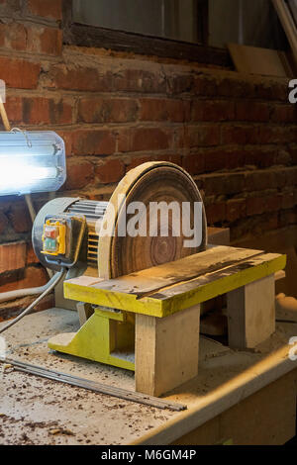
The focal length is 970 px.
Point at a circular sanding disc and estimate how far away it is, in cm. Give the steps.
Pixel: (161, 228)
Opposite edges: (113, 277), (180, 168)
Size in pixels = √((180 - 113)² + (277 - 168)²) = 128 px
True size ≈ 32.8 cm
Depth = focal length · true size / size in pixels = 970 · 32.8 / 128 = 248.6 cm
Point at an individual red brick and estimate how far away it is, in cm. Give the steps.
Pixel: (107, 110)
Opposite edges: (78, 110), (137, 110)
Size in pixels = 137 - 78 = 59 px
True size ≈ 19.1 cm
Depth = focal length · true size / size in pixels = 970 · 19.1 / 59 = 314.0 cm
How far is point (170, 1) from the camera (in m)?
3.563
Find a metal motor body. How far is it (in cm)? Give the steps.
Pixel: (89, 233)
Opposite edges: (72, 274), (77, 197)
Size in pixels = √((77 - 72)² + (274 - 197)²) = 77 px
True size ≈ 21.0 cm
Depth = focal length · true size / size in pixels = 970 · 21.0 / 77 = 264.5 cm
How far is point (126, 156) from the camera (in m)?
3.252
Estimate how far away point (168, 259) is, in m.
2.587
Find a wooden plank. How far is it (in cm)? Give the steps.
Pixel: (179, 290)
Opposite edges: (68, 298), (284, 266)
Size in pixels = √((284 - 68)² + (298 - 266)²) = 218 px
True size ≈ 53.3 cm
Depth = focal length · true size / size in pixels = 970 · 53.3 / 218 = 237.2 cm
